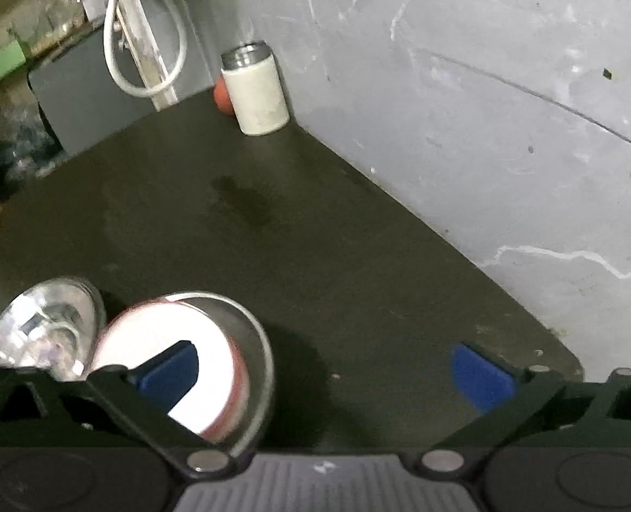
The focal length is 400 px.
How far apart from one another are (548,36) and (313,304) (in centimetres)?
23.0

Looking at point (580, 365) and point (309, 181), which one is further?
point (309, 181)

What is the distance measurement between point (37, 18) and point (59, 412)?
7.358 ft

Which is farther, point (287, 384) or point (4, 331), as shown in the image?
point (4, 331)

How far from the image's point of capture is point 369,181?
14.84 inches

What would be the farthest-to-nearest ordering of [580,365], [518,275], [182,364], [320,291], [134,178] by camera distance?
[134,178] > [320,291] > [518,275] > [580,365] > [182,364]

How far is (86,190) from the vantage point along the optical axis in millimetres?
509

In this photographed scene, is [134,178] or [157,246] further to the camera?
[134,178]

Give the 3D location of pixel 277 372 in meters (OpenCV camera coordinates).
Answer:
(-0.026, 0.078, 0.258)

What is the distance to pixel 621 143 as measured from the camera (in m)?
0.129

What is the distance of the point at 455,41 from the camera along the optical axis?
0.619 ft

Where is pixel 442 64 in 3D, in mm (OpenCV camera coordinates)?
(75, -113, 209)

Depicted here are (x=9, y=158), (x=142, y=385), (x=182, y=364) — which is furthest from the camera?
(x=9, y=158)

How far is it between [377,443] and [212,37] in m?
0.744

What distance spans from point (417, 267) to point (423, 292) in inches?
0.94

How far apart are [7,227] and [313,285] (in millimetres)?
551

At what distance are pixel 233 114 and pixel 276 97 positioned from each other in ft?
0.328

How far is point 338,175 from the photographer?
0.393m

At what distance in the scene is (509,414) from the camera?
0.224 ft

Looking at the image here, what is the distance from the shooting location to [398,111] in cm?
28.2

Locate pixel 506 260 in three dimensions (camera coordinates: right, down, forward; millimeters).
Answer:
(130, 3, 252)

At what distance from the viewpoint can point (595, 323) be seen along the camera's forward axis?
0.191 m

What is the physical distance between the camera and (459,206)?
27.4 centimetres
